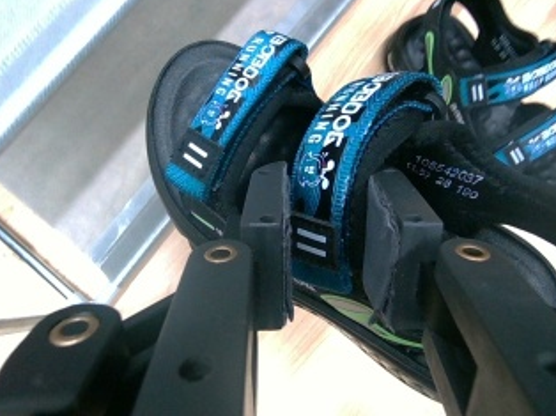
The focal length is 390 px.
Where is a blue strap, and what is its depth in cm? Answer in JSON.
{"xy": [247, 85], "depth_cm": 12.7}
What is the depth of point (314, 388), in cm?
29.4
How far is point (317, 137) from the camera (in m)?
0.110
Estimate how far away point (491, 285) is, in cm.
6.7
